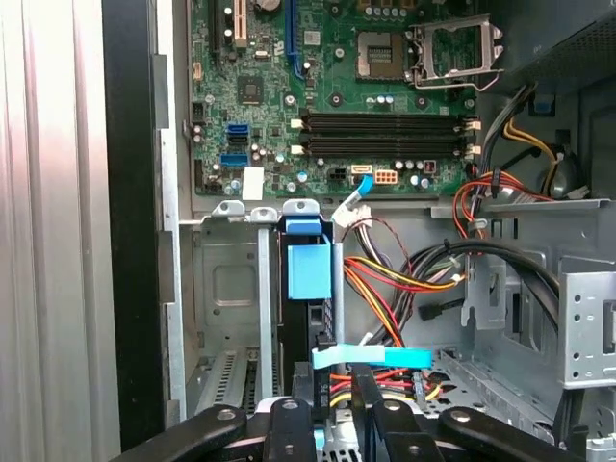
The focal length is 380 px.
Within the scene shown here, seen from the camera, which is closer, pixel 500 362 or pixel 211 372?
pixel 211 372

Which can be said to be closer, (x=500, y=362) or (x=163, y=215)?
(x=163, y=215)

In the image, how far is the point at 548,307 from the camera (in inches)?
9.17

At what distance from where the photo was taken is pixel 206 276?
13.07 inches

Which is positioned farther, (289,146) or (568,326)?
(289,146)

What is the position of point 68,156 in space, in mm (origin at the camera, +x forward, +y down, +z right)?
(320, -68, -203)

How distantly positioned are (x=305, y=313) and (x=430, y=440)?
106mm

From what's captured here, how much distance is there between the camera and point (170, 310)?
169mm

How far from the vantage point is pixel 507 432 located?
0.10 metres

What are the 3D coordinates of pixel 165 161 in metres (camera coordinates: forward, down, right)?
(0.165, -0.033, -0.062)

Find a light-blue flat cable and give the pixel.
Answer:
(371,357)

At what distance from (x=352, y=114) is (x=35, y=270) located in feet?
0.99

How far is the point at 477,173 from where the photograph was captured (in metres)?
0.33

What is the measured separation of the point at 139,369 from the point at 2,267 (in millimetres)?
246

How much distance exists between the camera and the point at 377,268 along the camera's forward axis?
278 millimetres

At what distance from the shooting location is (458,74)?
1.023 feet

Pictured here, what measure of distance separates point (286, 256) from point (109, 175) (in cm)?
8.5

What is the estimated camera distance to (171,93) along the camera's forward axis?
6.48 inches
